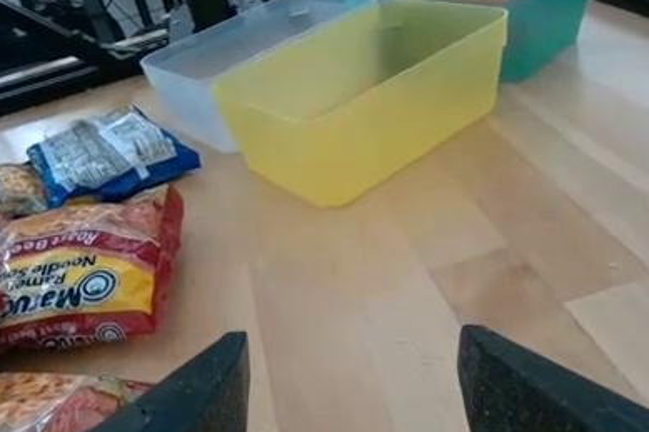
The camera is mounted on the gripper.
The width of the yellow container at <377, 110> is 20 centimeters.
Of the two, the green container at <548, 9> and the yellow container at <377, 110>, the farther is the green container.
